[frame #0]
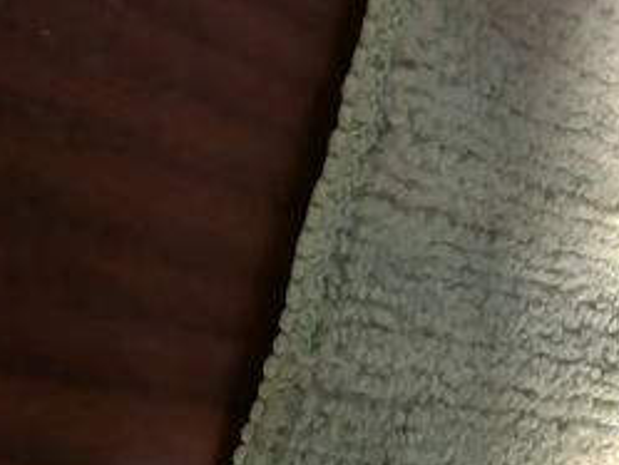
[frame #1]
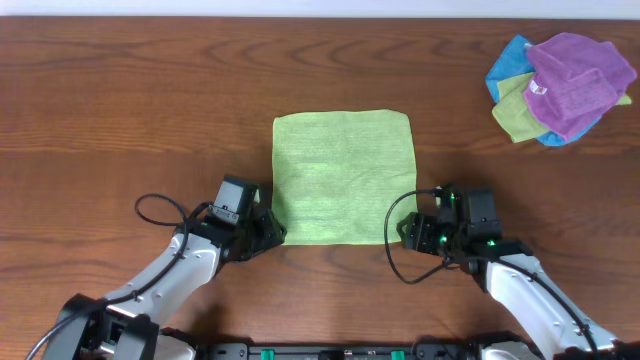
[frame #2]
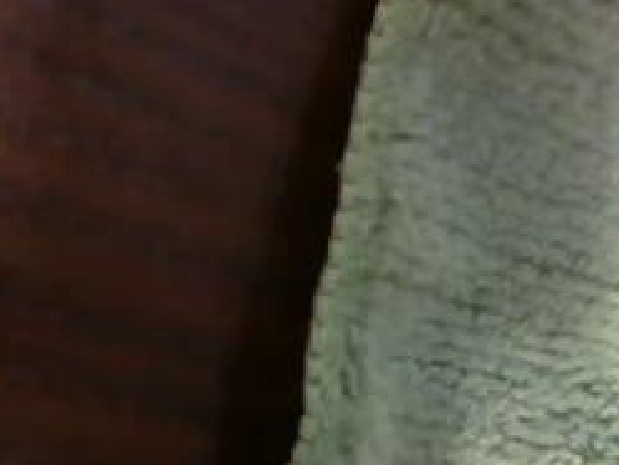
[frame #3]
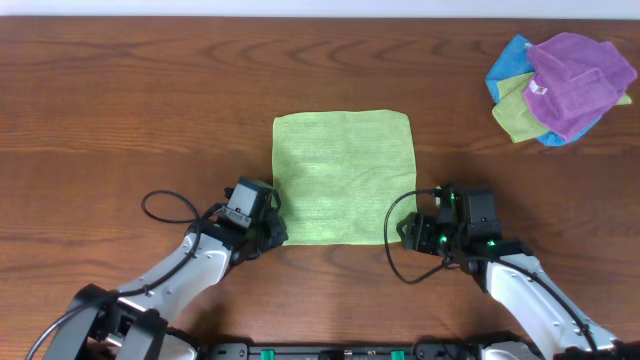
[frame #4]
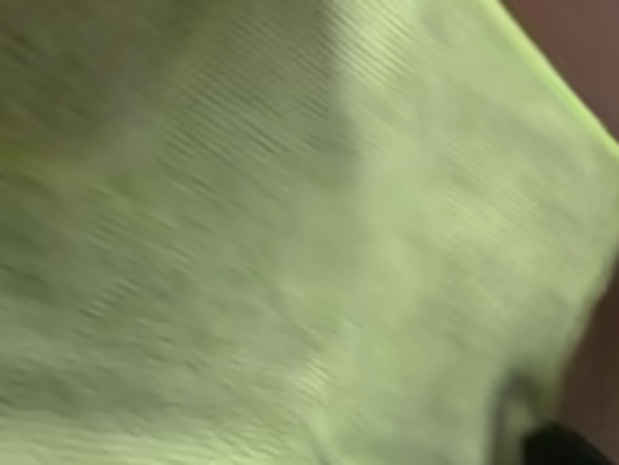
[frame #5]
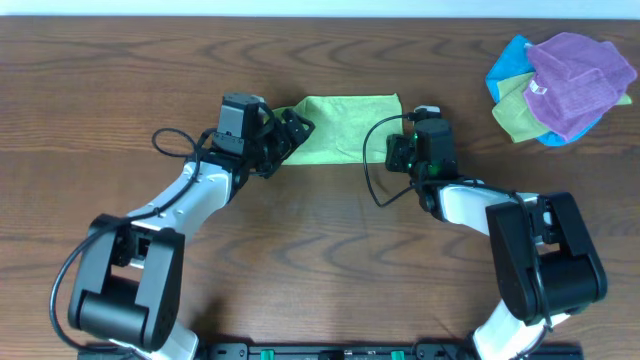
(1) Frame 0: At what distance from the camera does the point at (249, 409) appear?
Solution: 9.6 cm
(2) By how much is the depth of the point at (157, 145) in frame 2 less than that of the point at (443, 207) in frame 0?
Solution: 2.1 cm
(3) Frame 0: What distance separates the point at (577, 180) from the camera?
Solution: 10.8 cm
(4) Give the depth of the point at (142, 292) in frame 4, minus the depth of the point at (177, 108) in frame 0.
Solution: 9.1 cm
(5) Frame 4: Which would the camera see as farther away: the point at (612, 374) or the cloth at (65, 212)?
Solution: the point at (612, 374)
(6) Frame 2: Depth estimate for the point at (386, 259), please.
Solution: 8.9 cm
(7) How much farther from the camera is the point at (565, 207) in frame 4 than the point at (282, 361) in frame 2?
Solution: 21.6 cm
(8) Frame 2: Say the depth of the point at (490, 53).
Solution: 8.9 cm
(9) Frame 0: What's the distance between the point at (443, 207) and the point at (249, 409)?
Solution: 3.4 cm
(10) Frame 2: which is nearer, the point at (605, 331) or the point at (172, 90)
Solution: the point at (172, 90)
